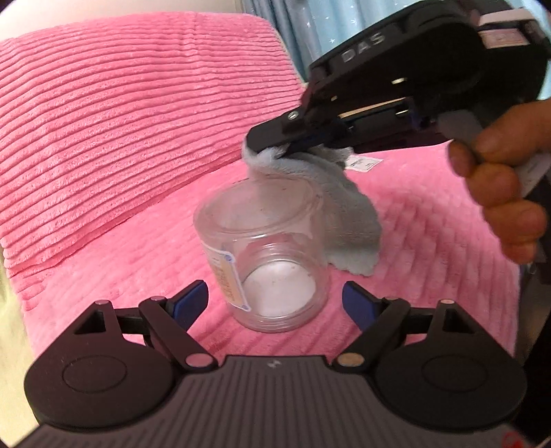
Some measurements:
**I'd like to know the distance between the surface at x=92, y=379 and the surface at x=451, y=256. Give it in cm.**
~25.3 centimeters

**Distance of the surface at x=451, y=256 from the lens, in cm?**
19.3 centimeters or so.

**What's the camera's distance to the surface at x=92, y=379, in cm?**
Close to 4.3 centimeters.

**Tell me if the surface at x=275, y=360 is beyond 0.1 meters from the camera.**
no

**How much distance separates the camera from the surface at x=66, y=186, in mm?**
304 millimeters.

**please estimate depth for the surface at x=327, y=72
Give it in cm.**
Roughly 10.4 centimeters from the viewpoint.

